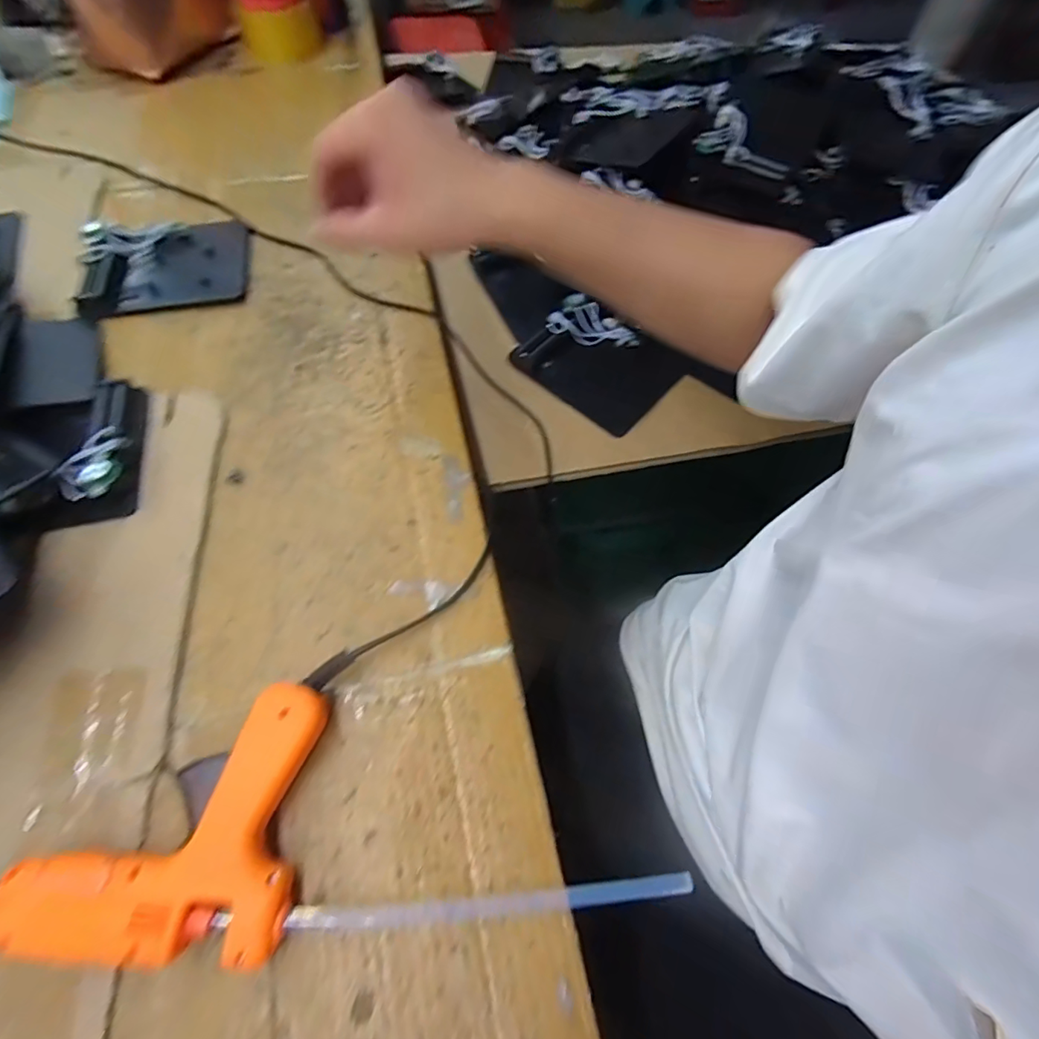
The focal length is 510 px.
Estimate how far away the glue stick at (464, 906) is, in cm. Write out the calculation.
Endpoints: (284, 924), (693, 888)
Real size ≈ 19.3 cm
Size in pixels = √((693 − 284)² + (924 − 888)²) = 411 px
Depth = focal length × real size / size in pixels = 510 × 19.3 / 411 = 23.9 cm
